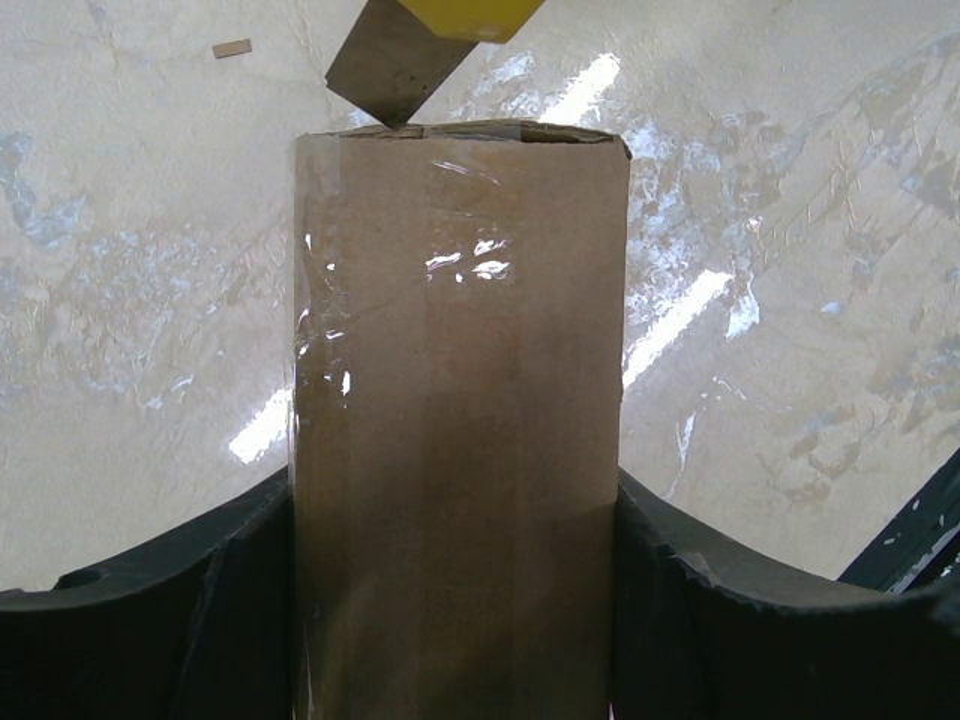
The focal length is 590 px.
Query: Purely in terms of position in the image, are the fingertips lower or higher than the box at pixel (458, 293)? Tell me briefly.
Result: In the image, the fingertips appear lower than the box at pixel (458, 293).
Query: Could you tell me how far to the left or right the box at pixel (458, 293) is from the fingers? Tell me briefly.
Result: About 3 millimeters right, I think.
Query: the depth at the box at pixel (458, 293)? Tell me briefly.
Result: 103 millimeters or so.
